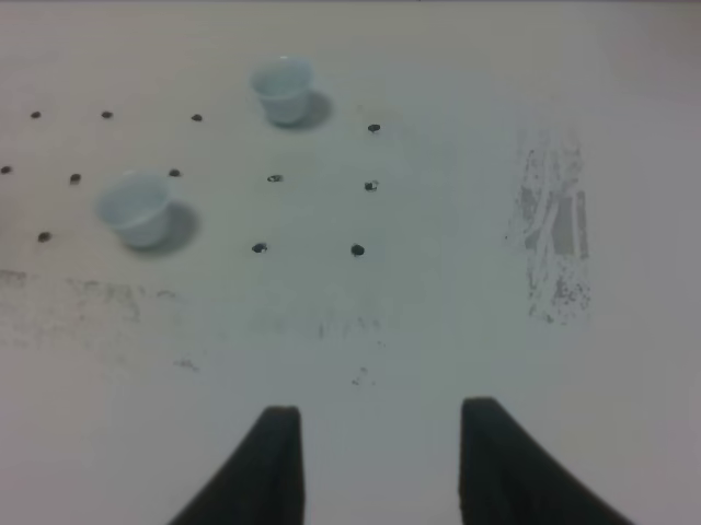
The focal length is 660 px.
**Question:** Tell me how far into the scene the spot at column 422, row 160 sits, measured from the camera.
**Answer:** 528 mm

**Question:** Distance from the spot at column 38, row 240 to the spot at column 99, row 415?
**Answer:** 175 mm

**Question:** Do you think the spot at column 650, row 488 or the cups near column 138, row 208 is closer to the camera?
**Answer:** the spot at column 650, row 488

**Question:** Please report the distance between the lens and the spot at column 283, row 112.
**Answer:** 546 mm

**Question:** how far is the cups near column 138, row 208 from the spot at column 414, row 410 in real life
**Answer:** 250 mm

